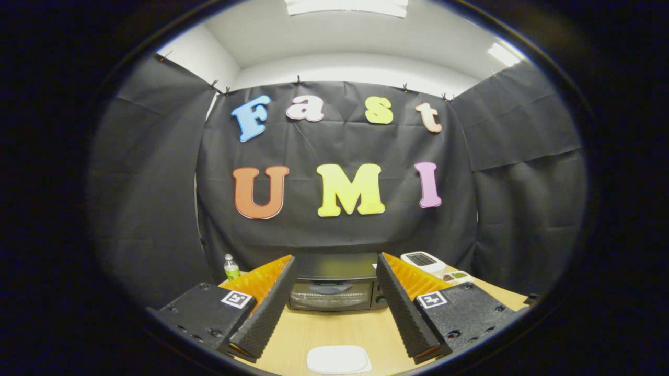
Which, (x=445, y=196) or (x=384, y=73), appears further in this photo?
(x=384, y=73)

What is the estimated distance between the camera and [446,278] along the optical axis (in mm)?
543

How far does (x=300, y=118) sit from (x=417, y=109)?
33.93 inches

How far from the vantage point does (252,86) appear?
876mm

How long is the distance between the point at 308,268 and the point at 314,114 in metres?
0.927

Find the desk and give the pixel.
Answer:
(339,329)

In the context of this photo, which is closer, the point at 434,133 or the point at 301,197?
the point at 301,197

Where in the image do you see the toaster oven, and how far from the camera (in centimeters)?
[334, 284], 39.9 centimeters

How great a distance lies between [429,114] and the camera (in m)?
1.023

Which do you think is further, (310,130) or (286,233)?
(310,130)

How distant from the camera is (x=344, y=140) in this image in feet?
3.028

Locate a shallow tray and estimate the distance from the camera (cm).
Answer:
(456,277), 51.9 cm

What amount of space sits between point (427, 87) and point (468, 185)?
110.4 centimetres

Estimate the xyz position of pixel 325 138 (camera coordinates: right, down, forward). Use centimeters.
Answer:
(-7.8, -34.1, 90.5)

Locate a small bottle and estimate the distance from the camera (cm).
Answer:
[231,267], 45.8 cm

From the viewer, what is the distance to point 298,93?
93.6 centimetres

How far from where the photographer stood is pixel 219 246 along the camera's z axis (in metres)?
0.702

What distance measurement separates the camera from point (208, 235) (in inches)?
27.19

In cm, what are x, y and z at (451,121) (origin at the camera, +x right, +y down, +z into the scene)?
(90.9, -63.8, 101.0)

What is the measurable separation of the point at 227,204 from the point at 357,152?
30.83 inches

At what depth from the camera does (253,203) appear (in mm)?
770
